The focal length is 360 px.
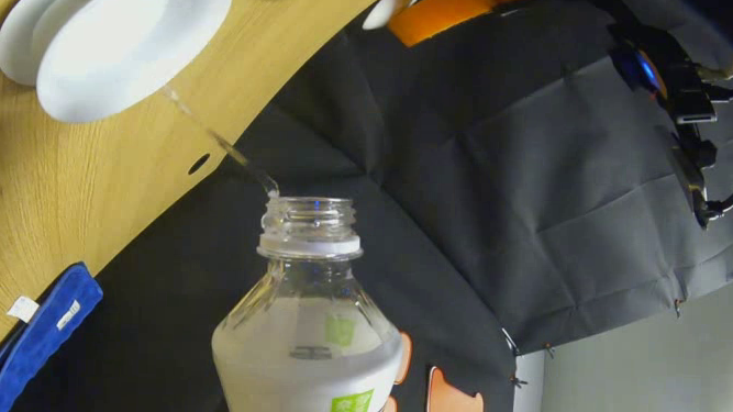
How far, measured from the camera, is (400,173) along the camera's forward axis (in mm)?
922

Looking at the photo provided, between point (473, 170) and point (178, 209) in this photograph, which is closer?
point (178, 209)

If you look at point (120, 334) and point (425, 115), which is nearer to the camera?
point (120, 334)

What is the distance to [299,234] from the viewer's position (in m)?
0.094

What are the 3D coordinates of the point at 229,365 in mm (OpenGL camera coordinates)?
(-35, -46, -77)

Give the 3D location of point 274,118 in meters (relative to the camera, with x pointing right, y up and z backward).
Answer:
(-0.196, 0.233, -0.762)

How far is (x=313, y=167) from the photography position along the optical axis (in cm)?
76.2

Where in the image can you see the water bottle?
[308, 402]

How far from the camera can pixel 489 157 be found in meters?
0.968

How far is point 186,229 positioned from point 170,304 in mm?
149

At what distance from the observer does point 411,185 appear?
0.940 meters

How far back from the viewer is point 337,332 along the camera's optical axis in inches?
3.30

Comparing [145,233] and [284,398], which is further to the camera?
[145,233]

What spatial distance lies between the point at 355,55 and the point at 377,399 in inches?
37.23

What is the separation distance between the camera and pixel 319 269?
96 millimetres

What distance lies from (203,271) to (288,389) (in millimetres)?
511

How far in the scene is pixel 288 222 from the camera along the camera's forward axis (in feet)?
0.316

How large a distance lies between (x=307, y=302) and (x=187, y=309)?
484 mm
